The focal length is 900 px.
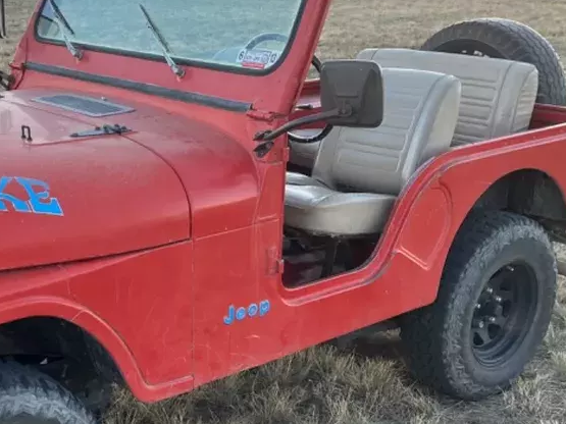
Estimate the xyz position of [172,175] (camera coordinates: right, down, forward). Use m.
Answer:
(-0.32, -0.11, 2.65)

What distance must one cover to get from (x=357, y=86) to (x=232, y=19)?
749 mm

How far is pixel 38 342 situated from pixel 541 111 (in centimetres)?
280

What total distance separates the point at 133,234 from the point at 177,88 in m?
0.84

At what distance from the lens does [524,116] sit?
426cm

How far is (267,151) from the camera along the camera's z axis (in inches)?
114

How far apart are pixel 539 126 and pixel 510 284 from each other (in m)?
0.84

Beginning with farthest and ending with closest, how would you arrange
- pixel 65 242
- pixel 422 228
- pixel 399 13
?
1. pixel 399 13
2. pixel 422 228
3. pixel 65 242

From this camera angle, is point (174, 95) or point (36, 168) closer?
point (36, 168)

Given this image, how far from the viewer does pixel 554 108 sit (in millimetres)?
4506

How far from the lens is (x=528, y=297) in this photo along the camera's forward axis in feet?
13.8

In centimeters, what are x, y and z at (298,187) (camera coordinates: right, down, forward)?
(6, -10, 377)

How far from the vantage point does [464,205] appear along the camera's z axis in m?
3.62

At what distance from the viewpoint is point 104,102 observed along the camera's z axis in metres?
3.25

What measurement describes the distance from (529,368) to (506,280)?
50 centimetres

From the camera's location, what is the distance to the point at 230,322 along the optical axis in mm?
2822

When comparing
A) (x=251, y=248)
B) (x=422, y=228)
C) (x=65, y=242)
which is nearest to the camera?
(x=65, y=242)

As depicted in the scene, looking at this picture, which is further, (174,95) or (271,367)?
(271,367)

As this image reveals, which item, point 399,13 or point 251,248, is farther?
point 399,13

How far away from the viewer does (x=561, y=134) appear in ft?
13.1

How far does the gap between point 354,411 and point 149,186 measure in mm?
1684

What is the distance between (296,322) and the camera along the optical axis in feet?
10.0

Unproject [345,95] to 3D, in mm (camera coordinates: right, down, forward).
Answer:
(171, -330, 2637)
